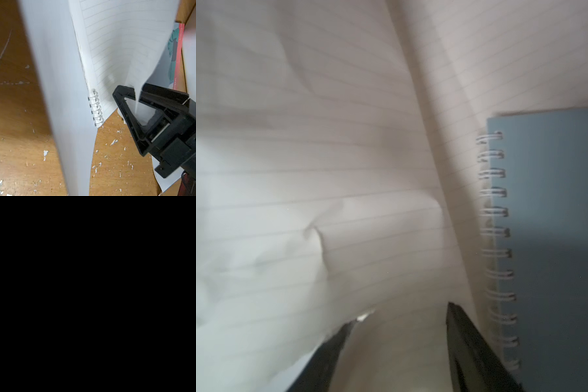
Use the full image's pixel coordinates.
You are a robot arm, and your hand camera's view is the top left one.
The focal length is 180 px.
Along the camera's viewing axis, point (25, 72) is 16.9 centimeters out.
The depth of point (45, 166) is 20.2 centimeters.
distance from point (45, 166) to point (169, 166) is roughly 13.1 centimeters
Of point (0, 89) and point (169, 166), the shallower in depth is point (0, 89).
